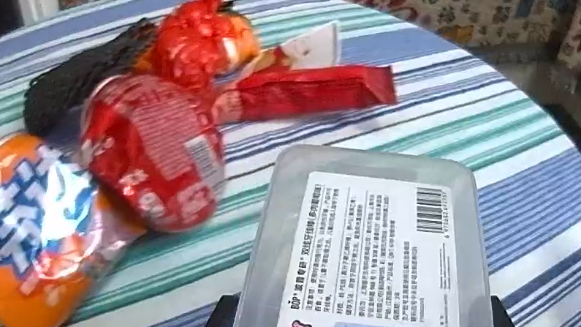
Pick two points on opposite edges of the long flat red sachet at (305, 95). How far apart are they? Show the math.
Real span ≈ 3.0 cm
Endpoints: (303, 69), (308, 115)
Span in the image = √((308 − 303)² + (115 − 69)²) = 46 px
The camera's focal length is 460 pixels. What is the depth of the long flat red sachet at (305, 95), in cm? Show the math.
Depth = focal length × real span / span in the image = 460 × 3.0 / 46 = 30.0 cm
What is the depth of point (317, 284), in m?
0.102
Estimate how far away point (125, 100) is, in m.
0.208
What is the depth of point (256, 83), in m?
0.287
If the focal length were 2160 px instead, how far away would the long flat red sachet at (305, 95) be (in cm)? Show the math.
Depth = focal length × real span / span in the image = 2160 × 3.0 / 46 = 140.9 cm
